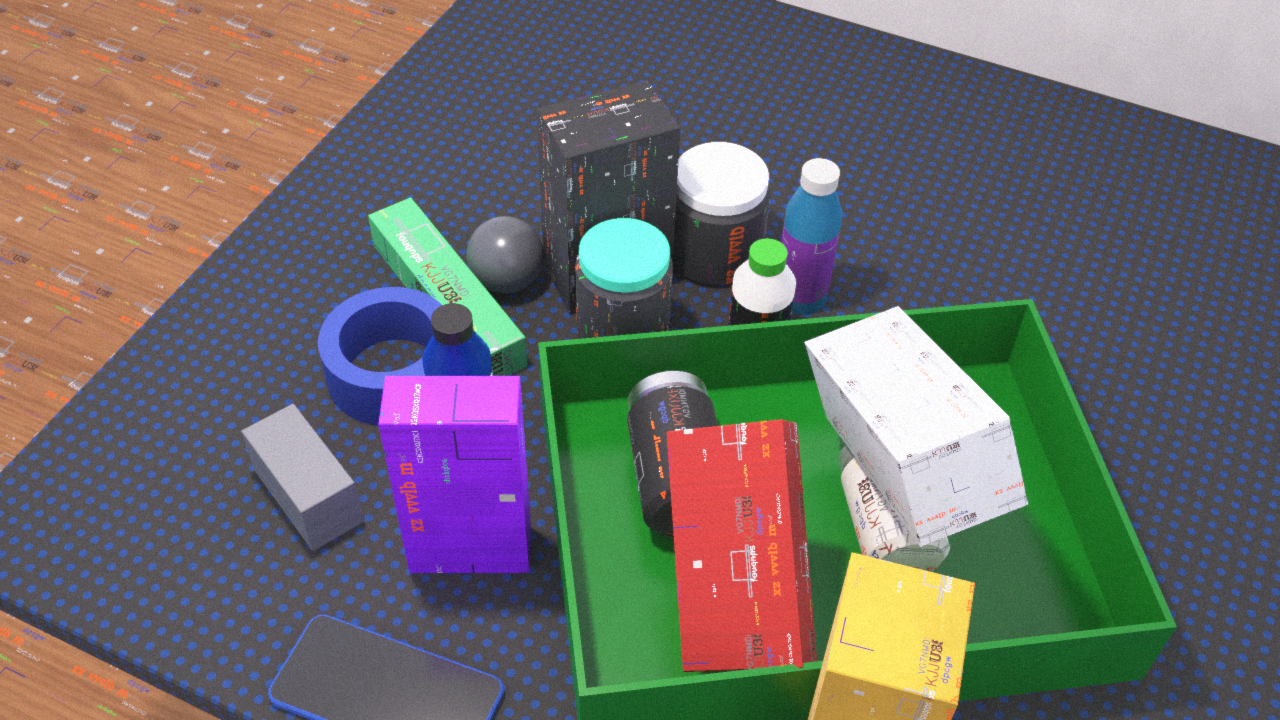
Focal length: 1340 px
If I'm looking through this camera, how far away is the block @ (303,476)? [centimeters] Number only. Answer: 98.5
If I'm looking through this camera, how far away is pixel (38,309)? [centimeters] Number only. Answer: 205.8
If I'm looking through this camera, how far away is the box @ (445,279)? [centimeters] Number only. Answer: 113.6
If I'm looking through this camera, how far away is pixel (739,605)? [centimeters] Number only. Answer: 88.9
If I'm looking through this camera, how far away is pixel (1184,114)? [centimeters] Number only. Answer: 135.4
